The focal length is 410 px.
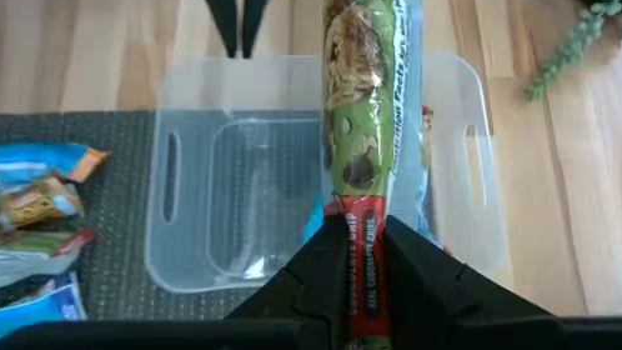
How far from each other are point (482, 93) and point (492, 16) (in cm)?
7.6

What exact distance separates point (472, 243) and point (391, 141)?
230 mm

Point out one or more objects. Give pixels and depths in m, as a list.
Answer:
- shiny green-and-red bar [369, 83]: 0.100 m

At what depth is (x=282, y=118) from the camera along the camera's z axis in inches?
12.90

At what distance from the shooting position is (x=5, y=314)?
0.267 m

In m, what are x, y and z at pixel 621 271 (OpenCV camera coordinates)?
(0.228, 0.071, 0.286)

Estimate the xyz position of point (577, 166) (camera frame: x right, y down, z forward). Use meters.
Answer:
(0.210, -0.006, 0.308)

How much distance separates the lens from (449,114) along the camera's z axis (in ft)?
1.063

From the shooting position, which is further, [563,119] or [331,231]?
[563,119]

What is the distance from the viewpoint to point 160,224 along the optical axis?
0.308m

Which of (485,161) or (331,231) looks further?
(485,161)

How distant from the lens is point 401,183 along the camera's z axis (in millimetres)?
102

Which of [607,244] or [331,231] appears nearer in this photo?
[331,231]

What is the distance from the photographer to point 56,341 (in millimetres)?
36

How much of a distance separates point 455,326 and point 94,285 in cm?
30.4

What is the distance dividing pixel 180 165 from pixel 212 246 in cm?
6.9

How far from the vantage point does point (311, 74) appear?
1.106 ft

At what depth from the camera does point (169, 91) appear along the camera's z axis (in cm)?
33.7
